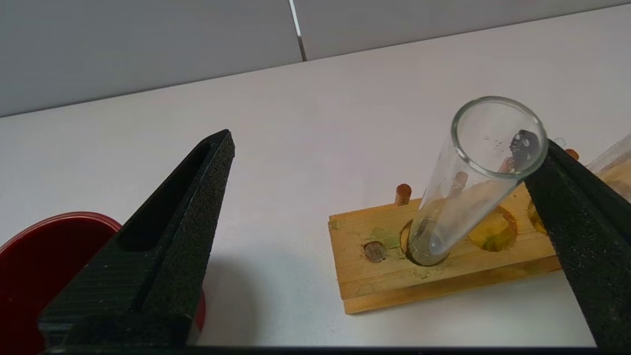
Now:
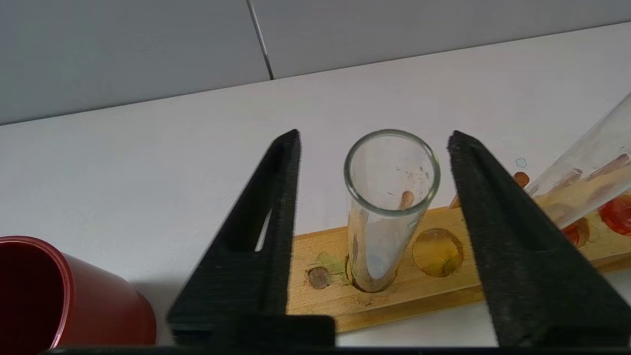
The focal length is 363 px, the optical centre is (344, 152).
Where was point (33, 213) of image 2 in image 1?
[81, 193]
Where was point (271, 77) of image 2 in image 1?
[304, 58]
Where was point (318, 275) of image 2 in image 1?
[373, 249]
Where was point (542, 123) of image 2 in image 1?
[580, 102]
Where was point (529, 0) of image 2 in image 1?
out of view
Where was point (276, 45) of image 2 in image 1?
[310, 26]
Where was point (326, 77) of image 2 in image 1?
[358, 58]
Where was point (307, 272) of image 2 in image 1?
[363, 247]
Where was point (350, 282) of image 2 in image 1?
[406, 256]
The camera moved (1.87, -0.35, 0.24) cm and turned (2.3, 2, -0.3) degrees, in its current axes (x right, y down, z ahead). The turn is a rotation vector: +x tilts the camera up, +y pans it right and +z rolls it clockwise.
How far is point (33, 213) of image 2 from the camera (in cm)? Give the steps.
Same point in image 1: (81, 193)
Lens distortion: small
With the camera's turn undone = (81, 193) rotated by (-2.3, -2, 0.3) degrees = (59, 208)
Disparity in x = 59 - 33 = 26 px
Pixels from centre = 59 - 344 = -285 px
Depth = (focal length * move right - pixels from centre * move ahead) / disparity = (363 * 1.87 - (-285) * 0.24) / 26 = (678.81 - (-68.4)) / 26 = 747.21 / 26 = 28.7 cm
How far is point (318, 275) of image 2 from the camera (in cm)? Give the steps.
Same point in image 1: (373, 249)
Lens distortion: small
With the camera's turn undone = (373, 249) rotated by (-2.3, -2, 0.3) degrees = (360, 265)
Disparity in x = 360 - 318 = 42 px
Pixels from centre = 360 - 344 = 16 px
Depth = (focal length * move right - pixels from centre * move ahead) / disparity = (363 * 1.87 - 16 * 0.24) / 42 = (678.81 - 3.84) / 42 = 674.97 / 42 = 16.1 cm
